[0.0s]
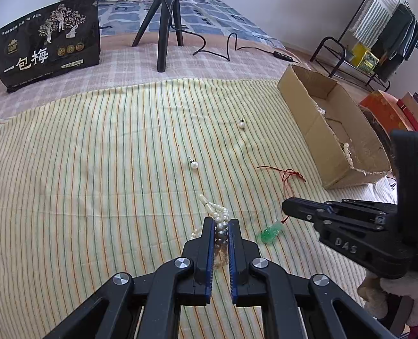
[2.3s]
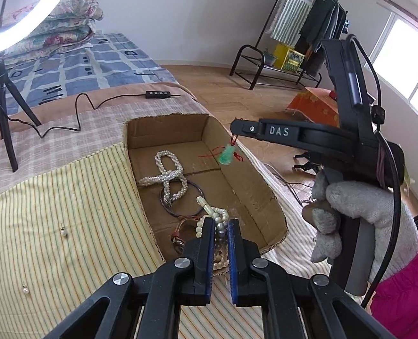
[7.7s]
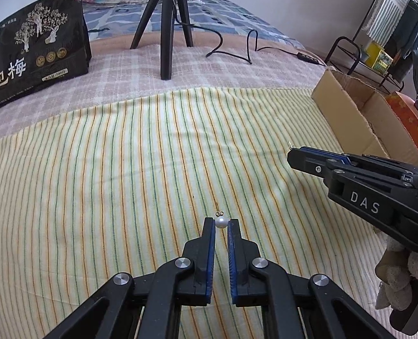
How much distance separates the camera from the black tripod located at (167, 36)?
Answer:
23.0 centimetres
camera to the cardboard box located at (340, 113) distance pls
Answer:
22.6 centimetres
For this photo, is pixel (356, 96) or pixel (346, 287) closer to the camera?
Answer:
Pixel (346, 287)
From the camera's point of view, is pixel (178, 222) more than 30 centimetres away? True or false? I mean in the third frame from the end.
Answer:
False
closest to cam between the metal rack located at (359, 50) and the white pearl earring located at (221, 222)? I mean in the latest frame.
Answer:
The white pearl earring
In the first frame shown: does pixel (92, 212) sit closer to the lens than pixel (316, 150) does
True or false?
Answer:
True
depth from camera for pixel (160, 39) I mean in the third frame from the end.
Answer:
30.2 centimetres
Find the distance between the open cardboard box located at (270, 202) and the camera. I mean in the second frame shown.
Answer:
27.3 centimetres
